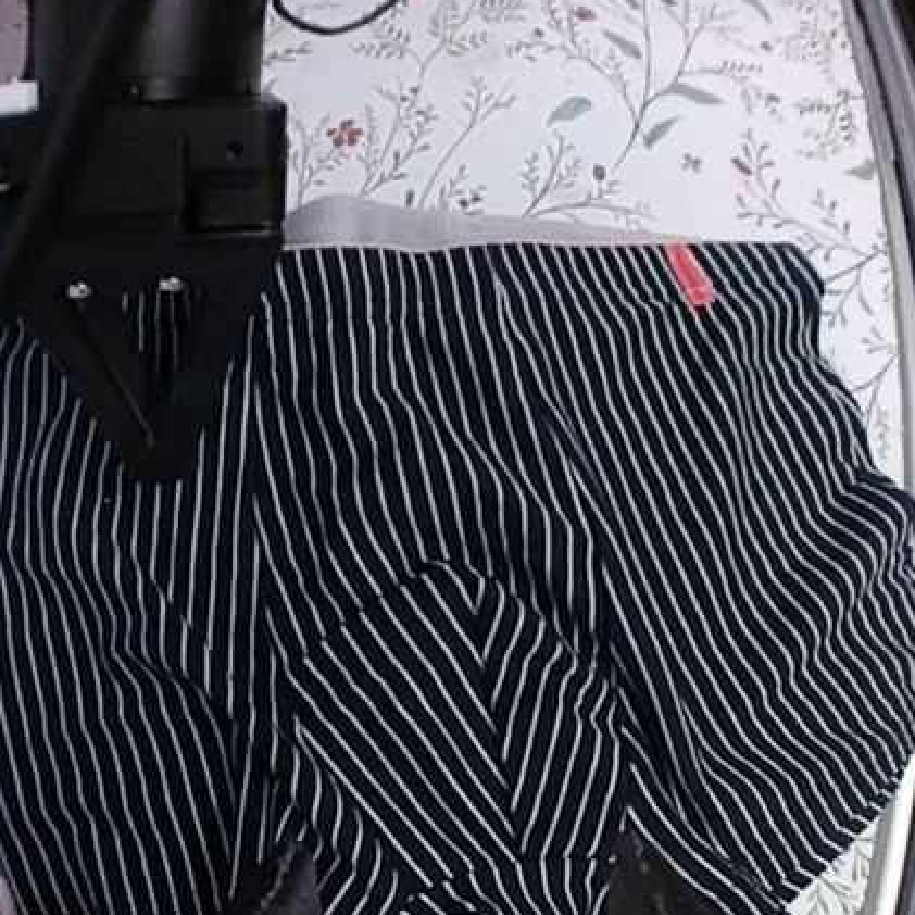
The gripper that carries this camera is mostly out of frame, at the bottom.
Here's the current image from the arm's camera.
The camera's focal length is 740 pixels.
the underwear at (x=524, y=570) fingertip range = 5.0 inches
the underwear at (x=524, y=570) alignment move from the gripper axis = right: 0.7 inches, then down: 1.0 inches
